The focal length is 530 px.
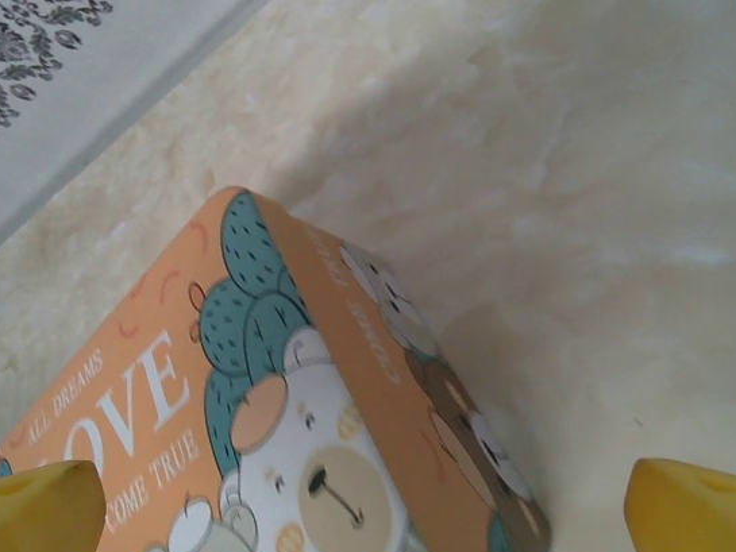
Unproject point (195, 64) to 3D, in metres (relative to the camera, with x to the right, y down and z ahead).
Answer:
(-0.105, -0.129, 0.323)

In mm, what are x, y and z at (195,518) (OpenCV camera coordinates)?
(-44, 62, 132)

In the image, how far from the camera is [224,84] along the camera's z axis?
0.974 feet

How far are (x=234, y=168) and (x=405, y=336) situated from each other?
0.155 metres

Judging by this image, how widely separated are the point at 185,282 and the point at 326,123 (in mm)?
118

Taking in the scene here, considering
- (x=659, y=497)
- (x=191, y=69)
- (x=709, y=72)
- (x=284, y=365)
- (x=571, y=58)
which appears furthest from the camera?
(x=191, y=69)

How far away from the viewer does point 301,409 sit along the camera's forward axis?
0.120 meters

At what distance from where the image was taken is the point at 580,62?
0.588 ft

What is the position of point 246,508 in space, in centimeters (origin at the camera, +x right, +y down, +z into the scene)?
(-2.9, 5.5, 12.3)

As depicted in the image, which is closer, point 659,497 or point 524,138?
point 659,497

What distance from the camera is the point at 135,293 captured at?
16.9 centimetres

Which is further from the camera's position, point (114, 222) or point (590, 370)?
point (114, 222)

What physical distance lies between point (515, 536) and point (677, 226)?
0.317 feet

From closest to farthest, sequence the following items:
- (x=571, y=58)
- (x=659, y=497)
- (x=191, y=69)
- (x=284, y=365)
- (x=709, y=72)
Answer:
(x=659, y=497) → (x=284, y=365) → (x=709, y=72) → (x=571, y=58) → (x=191, y=69)

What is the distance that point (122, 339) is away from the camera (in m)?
0.168

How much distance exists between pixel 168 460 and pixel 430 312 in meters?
0.098

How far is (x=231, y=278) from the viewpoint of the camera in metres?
0.144

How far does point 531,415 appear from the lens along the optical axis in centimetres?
16.2

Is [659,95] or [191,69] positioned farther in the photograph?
[191,69]

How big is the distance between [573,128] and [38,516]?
0.174 metres

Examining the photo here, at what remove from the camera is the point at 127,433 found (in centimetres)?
15.6

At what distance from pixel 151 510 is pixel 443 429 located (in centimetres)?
8.3

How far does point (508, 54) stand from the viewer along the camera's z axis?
0.643 feet
